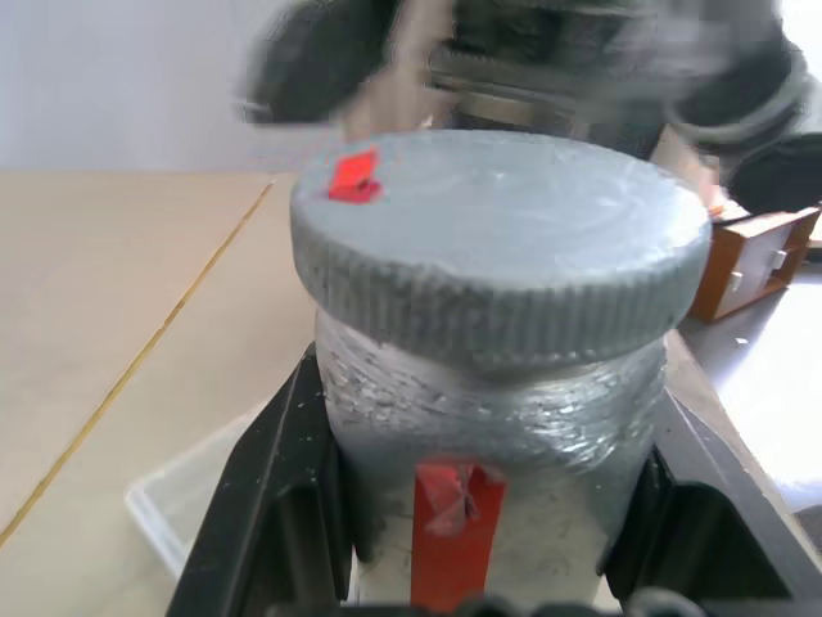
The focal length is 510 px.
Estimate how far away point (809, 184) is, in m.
0.28
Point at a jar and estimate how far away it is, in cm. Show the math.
Location: (496, 482)
Opposite edges: (320, 369), (662, 369)
Apparent span = 662 - 320 = 342 px
Physical span ≈ 4.1 cm
Depth = focal length * physical span / apparent span = 510 * 4.1 / 342 = 6.1 cm
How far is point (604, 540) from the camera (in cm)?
6.5
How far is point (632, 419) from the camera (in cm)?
5.8
